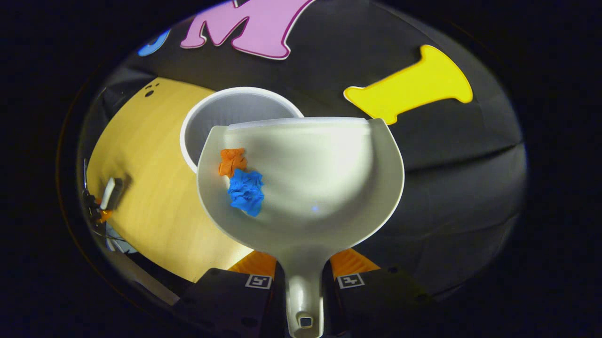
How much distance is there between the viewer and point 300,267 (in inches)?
3.48

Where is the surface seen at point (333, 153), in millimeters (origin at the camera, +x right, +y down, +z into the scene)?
(36, -25, 171)

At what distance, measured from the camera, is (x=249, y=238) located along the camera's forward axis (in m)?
0.113

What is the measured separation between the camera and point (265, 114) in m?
0.298

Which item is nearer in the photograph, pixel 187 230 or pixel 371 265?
pixel 371 265

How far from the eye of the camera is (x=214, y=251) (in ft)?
0.971

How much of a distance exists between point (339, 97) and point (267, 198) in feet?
0.938

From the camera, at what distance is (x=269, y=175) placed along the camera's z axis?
17.0 centimetres

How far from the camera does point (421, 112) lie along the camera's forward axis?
213mm

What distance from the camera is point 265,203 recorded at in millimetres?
159

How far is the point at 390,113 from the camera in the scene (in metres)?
0.263

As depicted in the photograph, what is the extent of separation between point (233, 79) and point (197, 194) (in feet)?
1.263

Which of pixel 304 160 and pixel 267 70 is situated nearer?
pixel 304 160

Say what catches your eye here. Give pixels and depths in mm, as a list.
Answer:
- bin (225, 110): 255 mm
- dustpan (324, 188): 165 mm

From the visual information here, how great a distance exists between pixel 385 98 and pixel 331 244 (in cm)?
30.2

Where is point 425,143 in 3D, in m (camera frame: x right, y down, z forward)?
(0.321, -0.085, 0.285)

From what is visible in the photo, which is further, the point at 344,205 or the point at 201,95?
the point at 201,95
